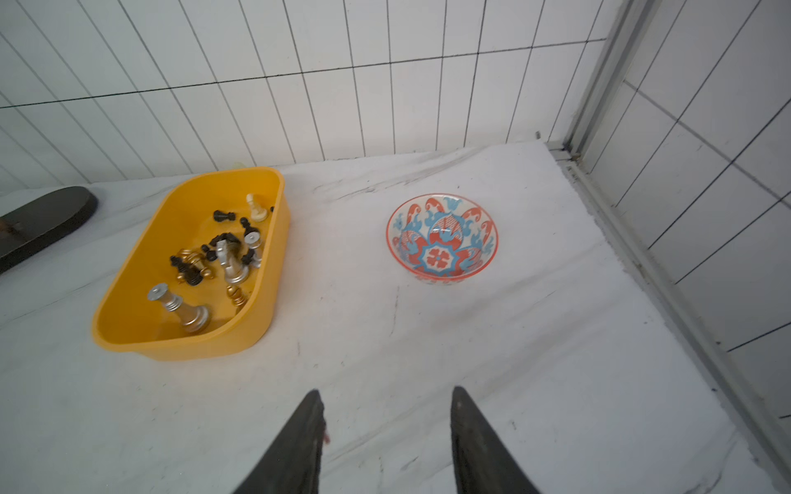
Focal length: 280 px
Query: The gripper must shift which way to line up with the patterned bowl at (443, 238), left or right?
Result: right
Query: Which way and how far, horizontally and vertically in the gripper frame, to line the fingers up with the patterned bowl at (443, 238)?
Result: right by 0.073m and down by 0.063m
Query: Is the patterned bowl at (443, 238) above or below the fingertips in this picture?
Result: above
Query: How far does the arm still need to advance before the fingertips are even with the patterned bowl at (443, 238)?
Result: 0.262m
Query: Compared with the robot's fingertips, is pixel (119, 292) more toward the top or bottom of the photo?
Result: top
